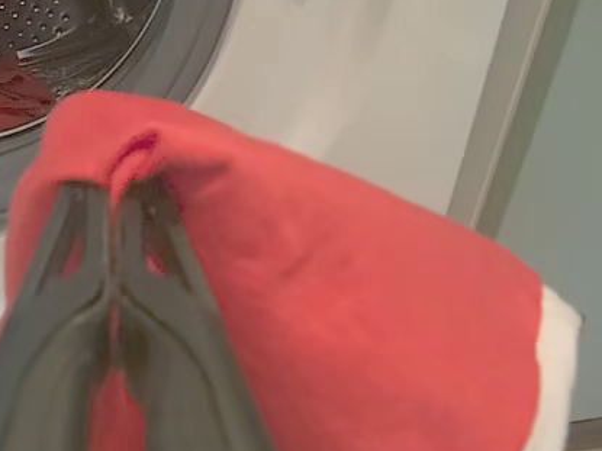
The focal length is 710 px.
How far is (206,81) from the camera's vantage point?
1.221 feet

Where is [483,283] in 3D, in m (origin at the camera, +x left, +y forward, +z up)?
(-0.030, 0.135, -0.009)

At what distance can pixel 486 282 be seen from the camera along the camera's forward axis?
0.443ft

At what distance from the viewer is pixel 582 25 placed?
398mm

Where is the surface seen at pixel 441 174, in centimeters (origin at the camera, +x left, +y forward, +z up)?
(-7.7, 43.2, 3.0)

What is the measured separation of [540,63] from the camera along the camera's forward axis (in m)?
0.412

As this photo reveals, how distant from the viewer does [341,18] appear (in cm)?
36.4

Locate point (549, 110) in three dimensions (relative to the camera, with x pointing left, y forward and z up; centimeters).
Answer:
(-13.6, 43.2, 6.5)

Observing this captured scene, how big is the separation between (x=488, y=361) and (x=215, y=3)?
25.6cm

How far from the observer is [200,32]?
34.8 cm

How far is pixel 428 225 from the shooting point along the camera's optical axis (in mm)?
131

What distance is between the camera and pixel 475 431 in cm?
12.1

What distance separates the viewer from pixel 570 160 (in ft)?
1.521
